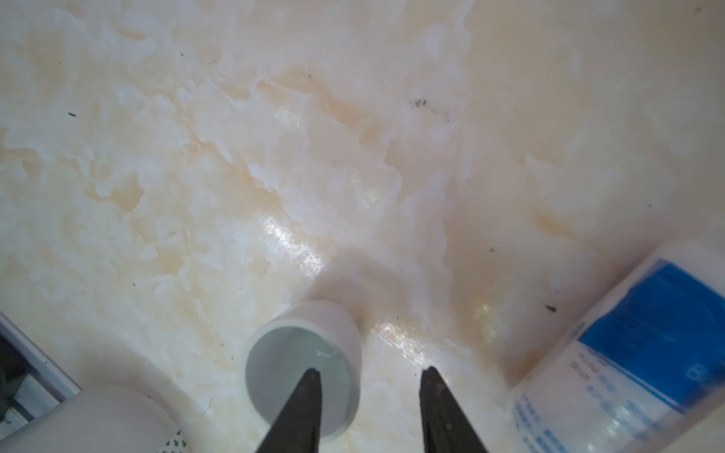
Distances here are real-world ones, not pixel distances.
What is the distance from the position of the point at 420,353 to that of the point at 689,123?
0.428 feet

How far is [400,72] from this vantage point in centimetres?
11.5

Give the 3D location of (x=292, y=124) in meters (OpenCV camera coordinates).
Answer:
(-0.031, -0.042, 0.127)

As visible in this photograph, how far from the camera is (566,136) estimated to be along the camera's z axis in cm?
10.8

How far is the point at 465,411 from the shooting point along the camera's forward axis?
133 mm

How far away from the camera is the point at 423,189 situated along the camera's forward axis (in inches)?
4.76

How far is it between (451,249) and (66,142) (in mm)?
199

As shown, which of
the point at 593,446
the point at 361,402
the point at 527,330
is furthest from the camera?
the point at 361,402

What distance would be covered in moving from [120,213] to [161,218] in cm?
2.4

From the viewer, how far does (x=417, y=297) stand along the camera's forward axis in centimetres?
12.9

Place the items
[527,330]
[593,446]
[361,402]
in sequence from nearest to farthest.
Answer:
1. [593,446]
2. [527,330]
3. [361,402]

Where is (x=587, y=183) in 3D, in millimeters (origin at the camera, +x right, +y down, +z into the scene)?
(86, -16, 109)

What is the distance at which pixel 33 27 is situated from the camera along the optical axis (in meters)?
0.144

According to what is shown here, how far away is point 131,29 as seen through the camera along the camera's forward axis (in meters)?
0.134

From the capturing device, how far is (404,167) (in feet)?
0.397

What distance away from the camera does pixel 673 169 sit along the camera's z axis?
0.337ft

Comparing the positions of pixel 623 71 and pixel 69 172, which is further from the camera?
pixel 69 172

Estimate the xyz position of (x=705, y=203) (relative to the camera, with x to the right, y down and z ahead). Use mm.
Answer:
(125, -8, 102)

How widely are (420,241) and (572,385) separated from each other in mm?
70

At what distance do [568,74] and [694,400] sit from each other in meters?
0.106

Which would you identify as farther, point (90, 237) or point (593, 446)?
point (90, 237)

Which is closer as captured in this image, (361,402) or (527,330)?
(527,330)

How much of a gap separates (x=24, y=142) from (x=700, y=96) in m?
0.303
